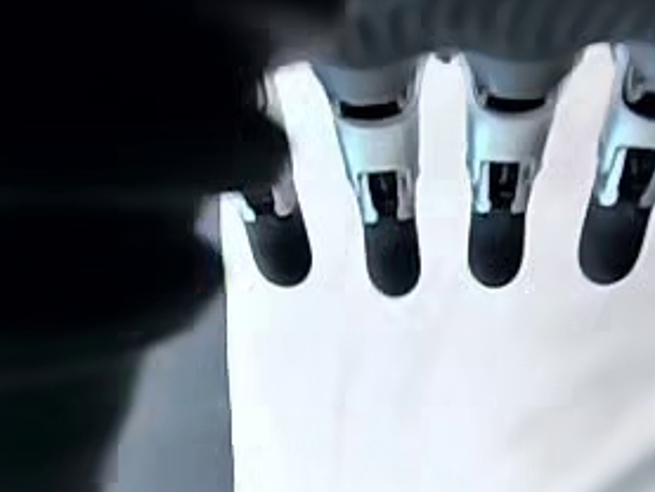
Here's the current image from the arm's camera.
the spot at pixel (124, 398) camera distance:
7.1 centimetres
camera proximity the spot at pixel (563, 34) vs the spot at pixel (455, 355):
The spot at pixel (563, 34)
line length the spot at pixel (566, 391) to the spot at pixel (367, 389):
9.5 centimetres
range delta the spot at pixel (367, 389) minus the spot at pixel (183, 197):
26.4 centimetres
the spot at pixel (566, 391) z-depth:
26.8 centimetres
the spot at pixel (481, 434) depth from viewpoint:
29.1 centimetres
